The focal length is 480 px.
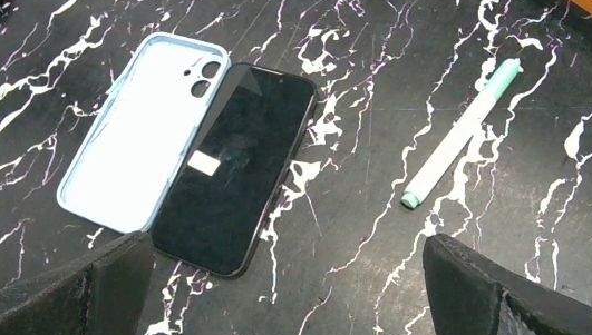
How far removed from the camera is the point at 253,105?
1.112 ft

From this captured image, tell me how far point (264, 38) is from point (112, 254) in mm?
278

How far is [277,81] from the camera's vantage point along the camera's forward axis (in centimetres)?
34.4

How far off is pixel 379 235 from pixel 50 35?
0.32 metres

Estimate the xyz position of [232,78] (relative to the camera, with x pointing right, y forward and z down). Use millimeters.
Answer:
(-45, 351, -64)

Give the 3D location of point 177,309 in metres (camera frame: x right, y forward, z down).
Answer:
(-0.074, 0.303, 0.090)

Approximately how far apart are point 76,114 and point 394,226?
25.3 centimetres

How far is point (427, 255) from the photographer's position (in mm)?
143

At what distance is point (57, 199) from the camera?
1.144 feet

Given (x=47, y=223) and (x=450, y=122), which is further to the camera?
(x=47, y=223)

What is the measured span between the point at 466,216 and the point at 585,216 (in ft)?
0.23

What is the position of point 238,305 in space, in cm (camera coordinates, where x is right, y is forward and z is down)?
(-3.6, 29.7, 8.6)

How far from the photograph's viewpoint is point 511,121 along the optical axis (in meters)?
0.31

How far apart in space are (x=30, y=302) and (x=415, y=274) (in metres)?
0.23

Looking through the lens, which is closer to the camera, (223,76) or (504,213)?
(504,213)

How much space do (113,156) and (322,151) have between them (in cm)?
15.1

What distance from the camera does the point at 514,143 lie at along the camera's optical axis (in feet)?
1.00

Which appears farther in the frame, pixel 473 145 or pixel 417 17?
pixel 417 17

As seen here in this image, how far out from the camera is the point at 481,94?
31.8cm

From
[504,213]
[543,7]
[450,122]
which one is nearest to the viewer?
[504,213]

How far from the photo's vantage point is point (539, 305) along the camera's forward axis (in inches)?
3.31

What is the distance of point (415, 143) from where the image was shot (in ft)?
1.04

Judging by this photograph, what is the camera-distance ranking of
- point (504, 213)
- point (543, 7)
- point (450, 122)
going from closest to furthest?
point (504, 213) → point (450, 122) → point (543, 7)
